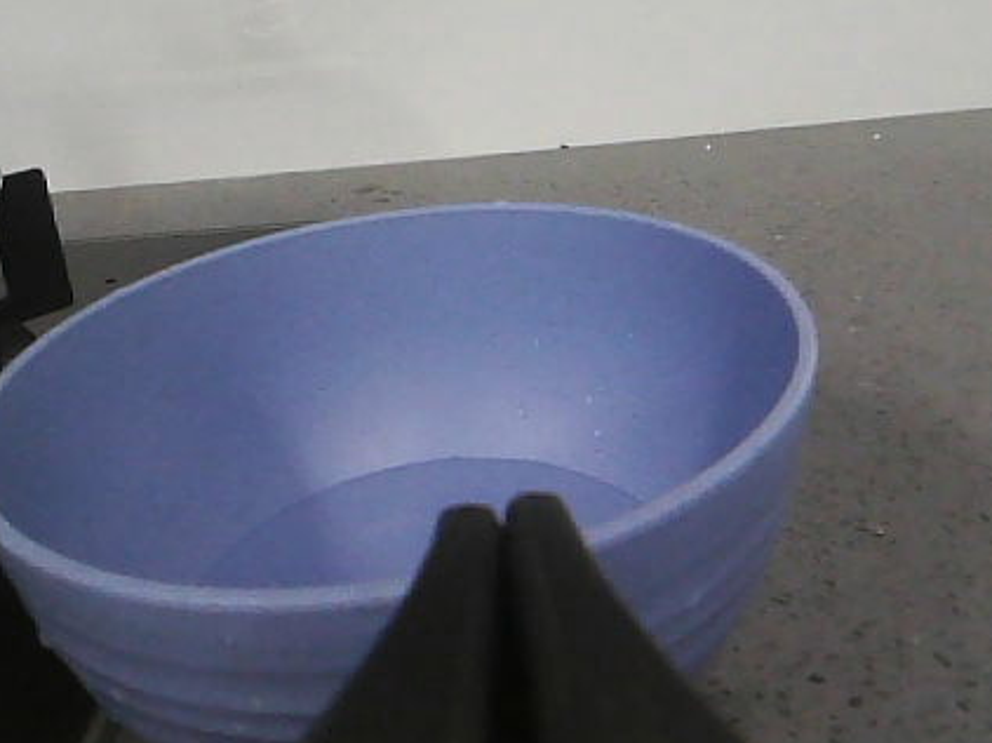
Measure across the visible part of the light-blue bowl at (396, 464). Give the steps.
Real span ~ 12.4 cm
Edge pixels: (4, 568), (816, 373)
Span in pixels = sqrt((816 - 4)**2 + (568 - 373)**2) = 835 px
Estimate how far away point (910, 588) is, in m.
0.248
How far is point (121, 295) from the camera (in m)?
0.249
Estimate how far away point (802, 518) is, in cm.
27.4
